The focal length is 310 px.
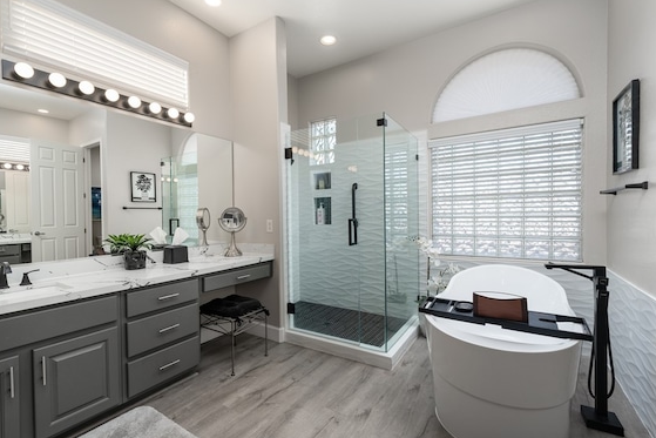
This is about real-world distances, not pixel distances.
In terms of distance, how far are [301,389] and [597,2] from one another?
3.88 metres

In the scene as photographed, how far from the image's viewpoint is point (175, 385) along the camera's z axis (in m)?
2.20

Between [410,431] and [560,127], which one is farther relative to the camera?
[560,127]

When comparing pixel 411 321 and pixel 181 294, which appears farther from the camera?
pixel 411 321

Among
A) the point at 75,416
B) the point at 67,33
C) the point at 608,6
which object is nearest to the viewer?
the point at 75,416

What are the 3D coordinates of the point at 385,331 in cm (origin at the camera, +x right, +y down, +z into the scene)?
(49, 98, 270)

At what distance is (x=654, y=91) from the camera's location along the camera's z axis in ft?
6.14

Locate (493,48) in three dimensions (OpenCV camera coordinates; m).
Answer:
(1.59, -1.65, 3.08)

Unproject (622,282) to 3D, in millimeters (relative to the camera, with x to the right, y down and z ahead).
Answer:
(2082, 451, 2292)

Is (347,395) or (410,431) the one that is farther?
(347,395)

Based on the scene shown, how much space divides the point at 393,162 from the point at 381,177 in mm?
272

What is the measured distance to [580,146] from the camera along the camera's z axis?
2.77 metres

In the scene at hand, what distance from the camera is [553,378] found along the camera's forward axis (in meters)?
1.53

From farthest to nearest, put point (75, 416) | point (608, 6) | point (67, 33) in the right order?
point (608, 6) > point (67, 33) > point (75, 416)

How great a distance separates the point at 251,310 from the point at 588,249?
114 inches

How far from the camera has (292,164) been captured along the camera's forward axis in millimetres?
3047

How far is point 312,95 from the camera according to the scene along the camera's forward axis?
421 centimetres

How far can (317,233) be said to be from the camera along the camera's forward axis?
119 inches

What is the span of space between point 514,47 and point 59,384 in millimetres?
4296

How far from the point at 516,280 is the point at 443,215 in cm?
106

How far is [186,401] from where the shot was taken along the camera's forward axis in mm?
2025

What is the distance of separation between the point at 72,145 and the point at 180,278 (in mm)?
1239

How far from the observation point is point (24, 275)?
1.80 metres
